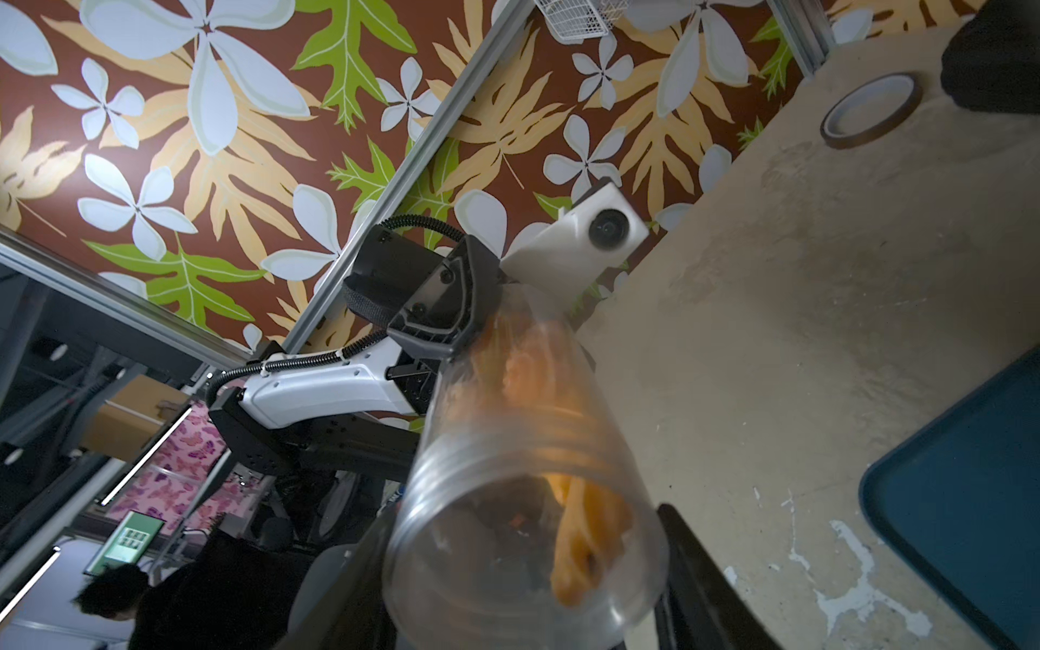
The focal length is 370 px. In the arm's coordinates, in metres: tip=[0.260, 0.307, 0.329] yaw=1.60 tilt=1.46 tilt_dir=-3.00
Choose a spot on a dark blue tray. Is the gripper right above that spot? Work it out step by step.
Dark blue tray: at (951, 493)
Where the gripper would land: (520, 532)
Error right in the image ≈ 0.106 m
Error up in the image ≈ 0.097 m
Image right, in the arm's axes = (cos(yaw), sin(yaw)) = (cos(1.60), sin(1.60)) = (-0.029, 1.000)
Image up, in the arm's axes = (-sin(yaw), cos(yaw)) = (-1.000, -0.029)
Move = error right × image right + error up × image up = 0.106 × (-0.029, 1.000) + 0.097 × (-1.000, -0.029) = (-0.100, 0.103) m
Goal = tip + move = (0.260, 0.307) + (-0.100, 0.103) = (0.160, 0.410) m
Distance to move = √((-0.100)² + 0.103²) = 0.144 m
Lined up (within 0.02 m)? 0.144 ≥ 0.02, so no
